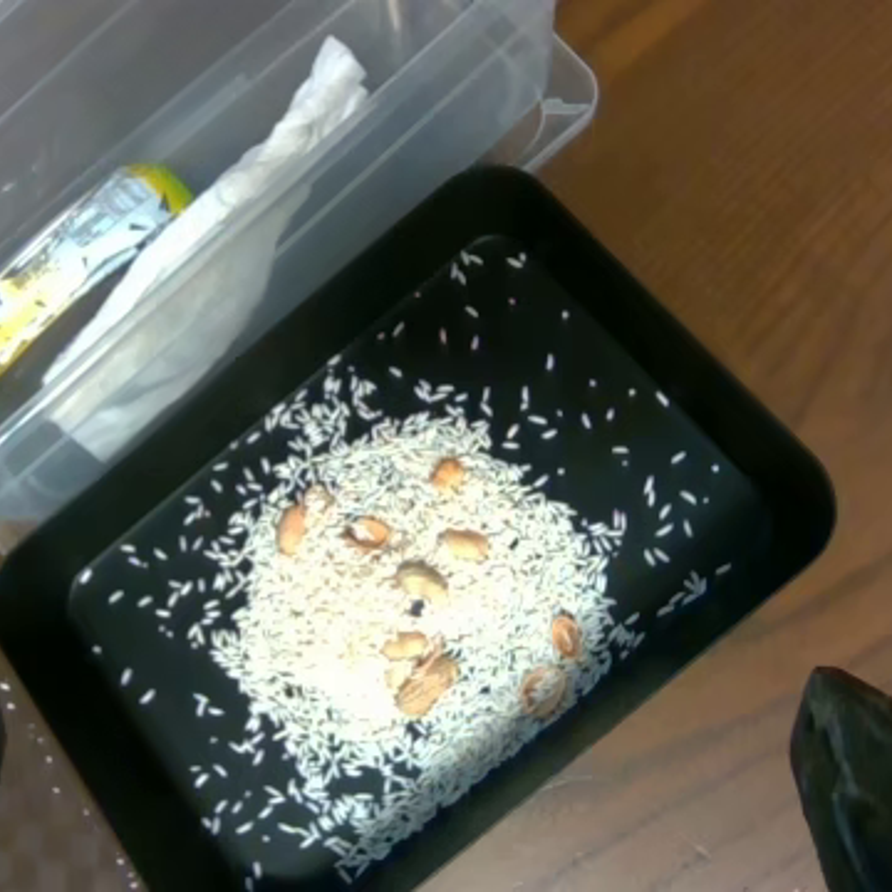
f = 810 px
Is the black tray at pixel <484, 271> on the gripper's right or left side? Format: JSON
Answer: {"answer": "right"}
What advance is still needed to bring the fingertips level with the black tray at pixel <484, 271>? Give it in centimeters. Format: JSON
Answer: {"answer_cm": 26.5}
